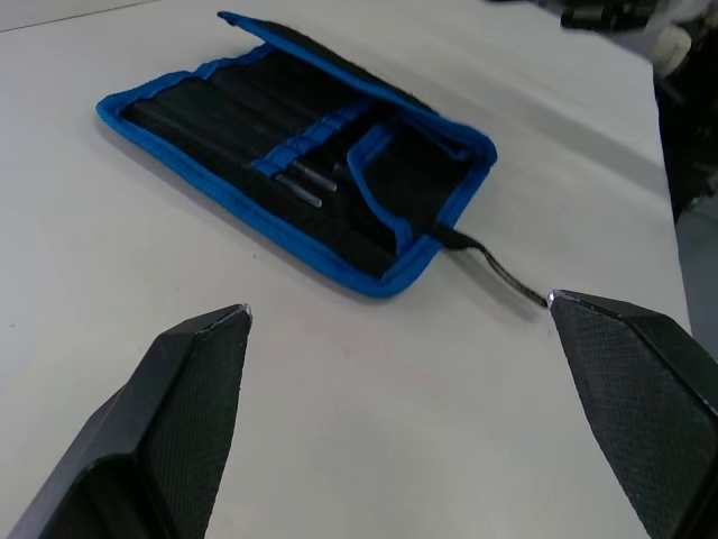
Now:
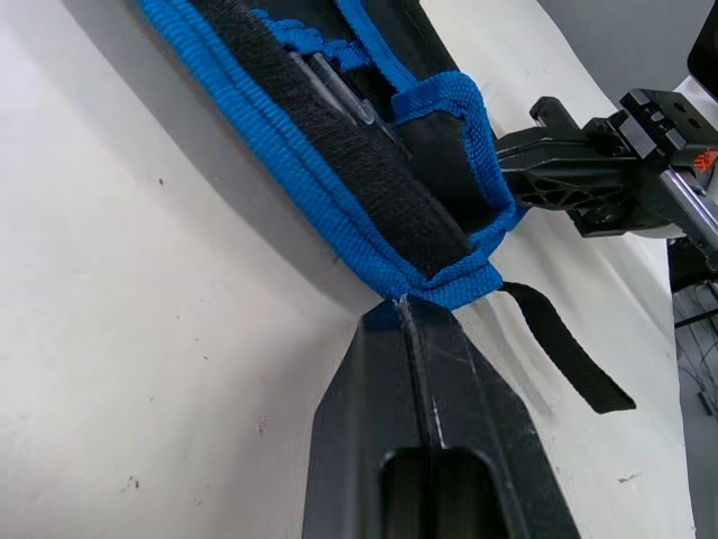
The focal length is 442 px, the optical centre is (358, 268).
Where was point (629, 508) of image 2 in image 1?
hidden
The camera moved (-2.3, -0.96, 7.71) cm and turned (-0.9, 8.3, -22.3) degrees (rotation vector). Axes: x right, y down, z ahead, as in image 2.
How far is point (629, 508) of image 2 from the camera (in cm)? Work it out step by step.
Match in image 1: hidden, so can't triangulate
Depth by eye ≈ 15.9 cm
